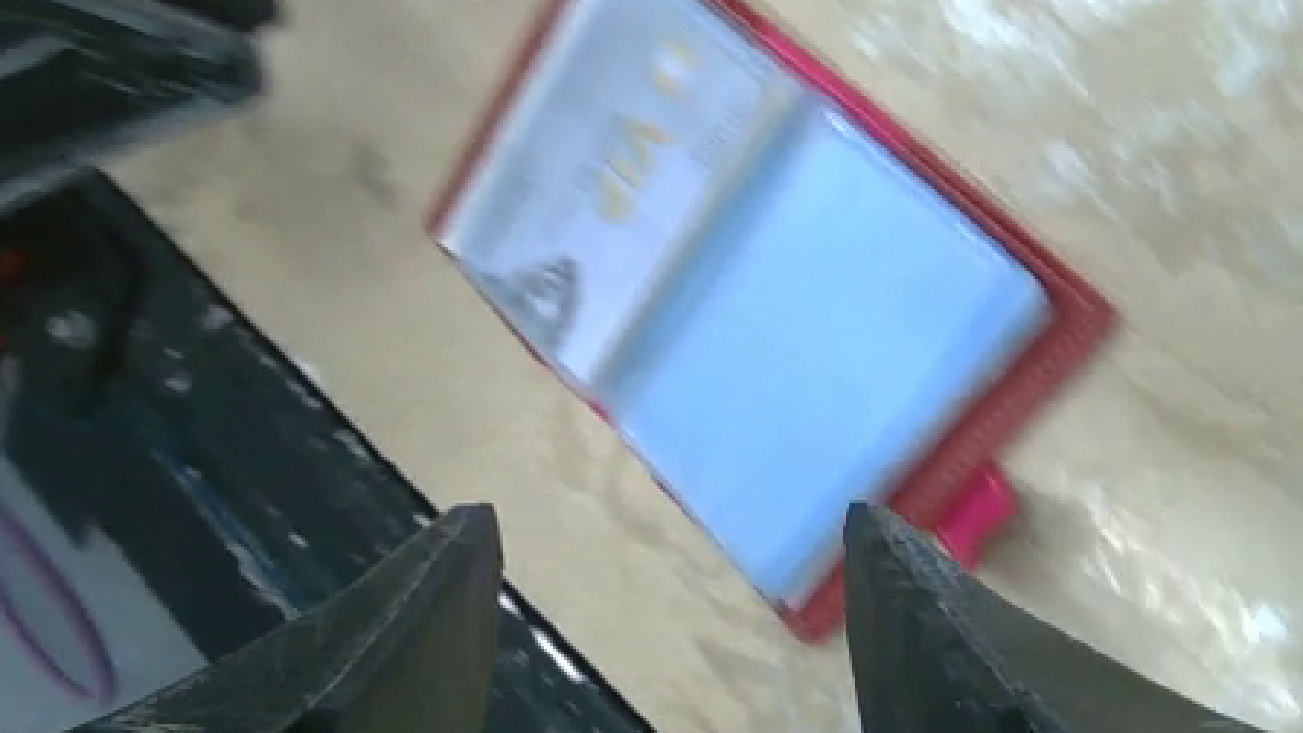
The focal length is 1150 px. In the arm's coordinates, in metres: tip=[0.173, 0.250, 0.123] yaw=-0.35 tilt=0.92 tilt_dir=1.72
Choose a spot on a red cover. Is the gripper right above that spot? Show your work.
Red cover: at (932, 493)
Spot straight below the gripper: (946, 436)
Error right in the picture: about -0.004 m
Error up in the picture: about -0.013 m
Picture right, in the arm's axes = (cos(yaw), sin(yaw)) = (cos(-0.35), sin(-0.35)) = (0.939, -0.343)
Picture up, in the arm's axes = (-sin(yaw), cos(yaw)) = (0.343, 0.939)
Move = error right * picture right + error up * picture up = -0.004 * (0.939, -0.343) + (-0.013) * (0.343, 0.939) = (-0.008, -0.011) m
Goal = tip + move = (0.173, 0.250) + (-0.008, -0.011) = (0.165, 0.239) m
Distance to move = sqrt((-0.008)^2 + (-0.011)^2) = 0.014 m
Lined up (within 0.02 m)? 0.014 < 0.02, so yes
